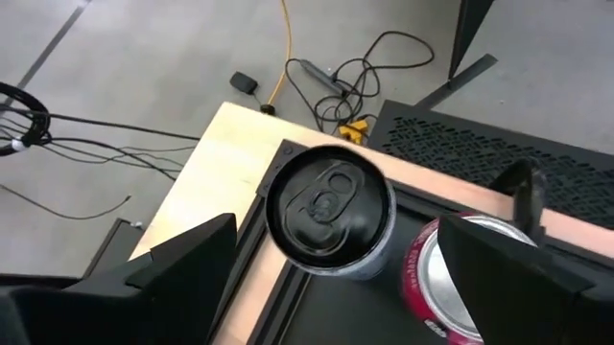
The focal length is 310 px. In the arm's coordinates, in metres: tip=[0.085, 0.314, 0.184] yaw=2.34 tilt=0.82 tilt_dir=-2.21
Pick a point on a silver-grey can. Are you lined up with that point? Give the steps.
Silver-grey can: pixel (330, 216)
Where the gripper would land if lowered vertically: (346, 251)
Offset right in the picture ≈ -0.007 m
Offset up in the picture ≈ 0.015 m
Picture right, in the arm's axes = (cos(yaw), sin(yaw)) = (cos(2.34), sin(2.34)) = (-0.696, 0.718)
Picture up, in the arm's axes = (-sin(yaw), cos(yaw)) = (-0.718, -0.696)
Move = offset right · picture right + offset up · picture up = -0.007 · (-0.696, 0.718) + 0.015 · (-0.718, -0.696) = (-0.006, -0.015) m
Goal = tip + move = (0.085, 0.314) + (-0.006, -0.015) = (0.079, 0.299) m
Length of the move = √((-0.006)² + (-0.015)²) = 0.016 m
Lined up (within 0.02 m)? 0.016 < 0.02, so yes
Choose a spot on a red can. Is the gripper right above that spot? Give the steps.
Red can: pixel (439, 278)
Where the gripper would land if lowered vertically: (346, 251)
Offset right in the picture ≈ 0.045 m
Offset up in the picture ≈ -0.008 m
Picture right, in the arm's axes = (cos(yaw), sin(yaw)) = (cos(2.34), sin(2.34)) = (-0.696, 0.718)
Picture up, in the arm's axes = (-sin(yaw), cos(yaw)) = (-0.718, -0.696)
Move = offset right · picture right + offset up · picture up = 0.045 · (-0.696, 0.718) + (-0.008) · (-0.718, -0.696) = (-0.026, 0.038) m
Goal = tip + move = (0.085, 0.314) + (-0.026, 0.038) = (0.059, 0.352) m
Length of the move = √((-0.026)² + 0.038²) = 0.046 m
Lined up (within 0.02 m)? 0.046 ≥ 0.02, so no
